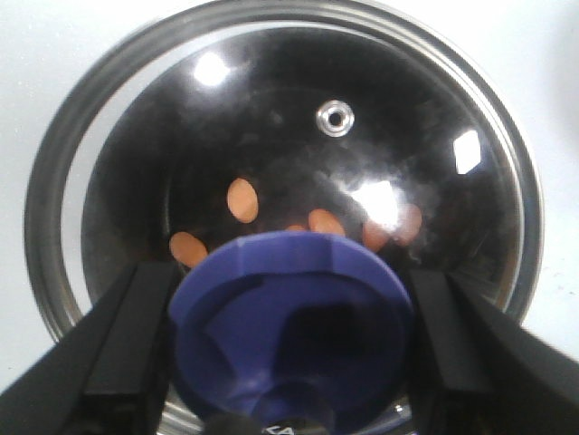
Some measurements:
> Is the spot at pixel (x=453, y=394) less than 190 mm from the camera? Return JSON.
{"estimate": true}
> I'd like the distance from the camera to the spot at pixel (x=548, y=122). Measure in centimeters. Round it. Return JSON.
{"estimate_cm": 26}
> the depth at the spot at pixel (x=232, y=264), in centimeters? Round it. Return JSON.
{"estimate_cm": 9}
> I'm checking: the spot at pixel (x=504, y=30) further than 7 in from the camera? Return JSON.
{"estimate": true}
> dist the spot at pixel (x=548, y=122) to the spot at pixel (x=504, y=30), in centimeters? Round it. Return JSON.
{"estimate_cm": 6}
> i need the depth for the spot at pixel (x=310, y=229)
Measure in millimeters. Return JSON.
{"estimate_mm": 240}
